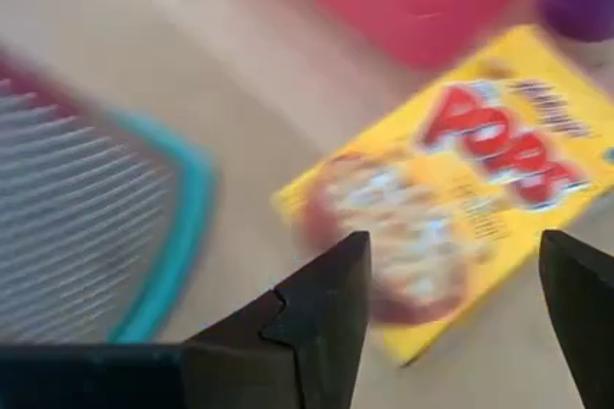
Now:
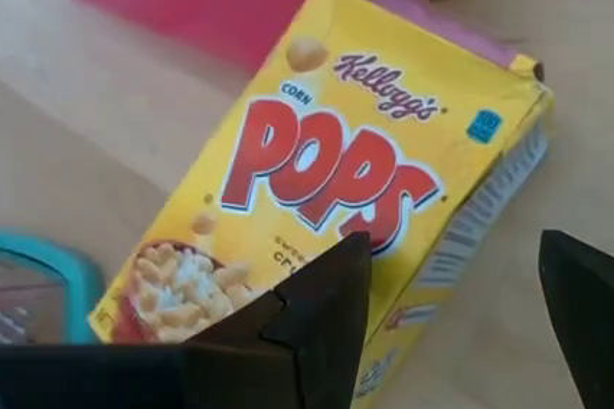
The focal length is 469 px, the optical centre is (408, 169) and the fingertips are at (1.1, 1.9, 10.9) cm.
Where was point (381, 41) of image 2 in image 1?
[559, 79]
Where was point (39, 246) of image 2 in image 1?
[181, 143]
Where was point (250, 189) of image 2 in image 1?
[438, 140]
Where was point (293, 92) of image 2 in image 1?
[485, 88]
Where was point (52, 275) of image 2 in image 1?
[180, 162]
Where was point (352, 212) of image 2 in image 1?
[517, 177]
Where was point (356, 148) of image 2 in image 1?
[527, 138]
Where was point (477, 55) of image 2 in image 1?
out of view
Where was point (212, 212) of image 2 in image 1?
[405, 147]
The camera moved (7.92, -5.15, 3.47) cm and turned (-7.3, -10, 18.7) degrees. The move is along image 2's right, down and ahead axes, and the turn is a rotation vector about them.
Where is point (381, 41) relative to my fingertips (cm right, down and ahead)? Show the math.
In image 1: (559, 79)
Lens distortion: small
With the camera's turn undone = (559, 79) rotated by (7.3, 10, -18.7) degrees = (610, -57)
Parallax in x = 610 - 381 = 229 px
Pixels from centre = 610 - 408 = 202 px
Depth = (focal length * move right - pixels from centre * move ahead) / parallax = (469 * 7.92 - 202 * 3.47) / 229 = (3714.48 - 700.94) / 229 = 3013.54 / 229 = 13.2 cm
Right of the camera = (x - centre x) * depth / focal length = (381 - 408) * 13.2 / 469 = -0.8 cm
Down from the camera = (y - centre y) * depth / focal length = (41 - 169) * 13.2 / 469 = -3.6 cm
Offset = (right, down, depth) - fingertips = (-0.8, -3.6, 13.2) - (1.1, 1.9, 10.9) = (-1.9, -5.5, 2.3) cm
Between the fingers? no
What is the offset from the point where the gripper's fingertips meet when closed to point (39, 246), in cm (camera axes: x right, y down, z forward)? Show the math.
In image 1: (181, 143)
Lens distortion: small
With the camera's turn undone = (181, 143) rotated by (7.3, 10, -18.7) degrees = (267, 144)
Parallax in x = 267 - 39 = 228 px
Pixels from centre = 267 - 408 = -141 px
Depth = (focal length * move right - pixels from centre * move ahead) / parallax = (469 * 7.92 - (-141) * 3.47) / 228 = (3714.48 - (-489.27)) / 228 = 4203.75 / 228 = 18.4 cm
Right of the camera ~ -14.7 cm
Down from the camera ~ 3.1 cm
Offset = (right, down, depth) - fingertips = (-14.7, 3.1, 18.4) - (1.1, 1.9, 10.9) = (-15.8, 1.2, 7.5) cm
Between the fingers? no
